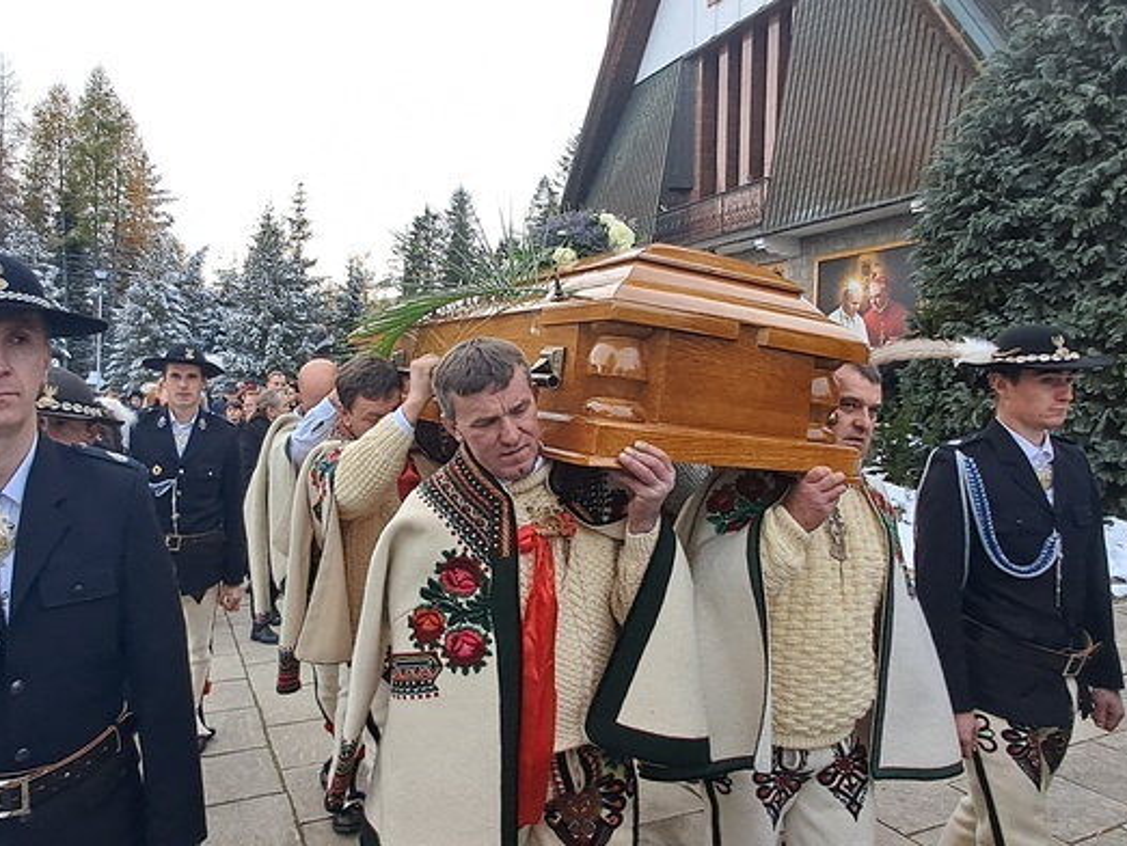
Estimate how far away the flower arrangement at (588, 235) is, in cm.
281.1
